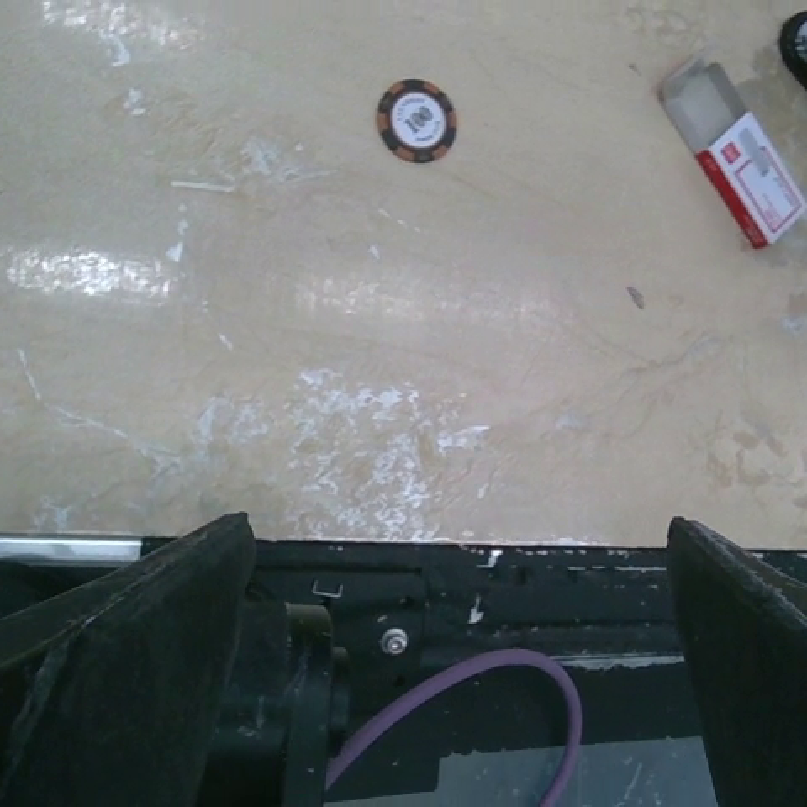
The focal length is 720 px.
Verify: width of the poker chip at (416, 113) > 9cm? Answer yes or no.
no

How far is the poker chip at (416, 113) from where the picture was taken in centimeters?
35.2cm

